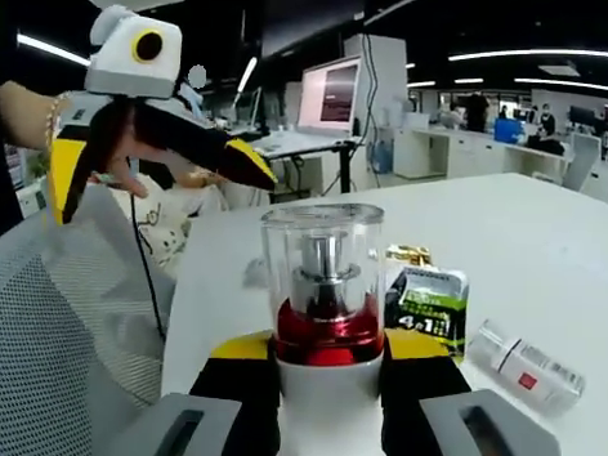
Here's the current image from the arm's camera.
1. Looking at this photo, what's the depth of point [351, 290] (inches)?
3.1in
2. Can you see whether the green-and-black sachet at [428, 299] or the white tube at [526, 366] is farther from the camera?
the green-and-black sachet
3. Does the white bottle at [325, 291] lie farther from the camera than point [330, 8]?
no
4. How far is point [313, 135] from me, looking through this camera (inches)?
33.1in
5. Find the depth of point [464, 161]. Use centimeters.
248.1cm
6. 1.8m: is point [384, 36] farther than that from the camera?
yes
